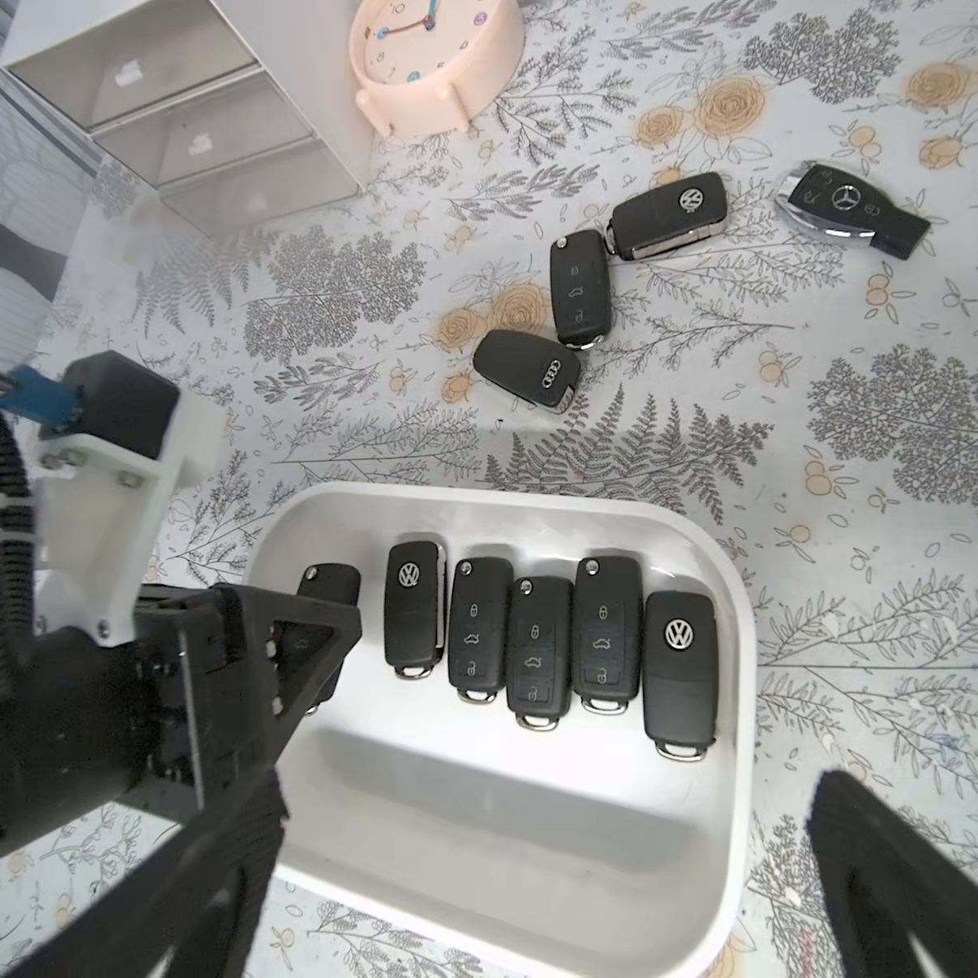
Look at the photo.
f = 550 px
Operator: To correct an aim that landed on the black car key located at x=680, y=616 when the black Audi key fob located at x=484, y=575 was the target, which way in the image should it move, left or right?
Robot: left
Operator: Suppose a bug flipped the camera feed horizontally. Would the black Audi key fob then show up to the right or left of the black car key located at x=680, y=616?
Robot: right
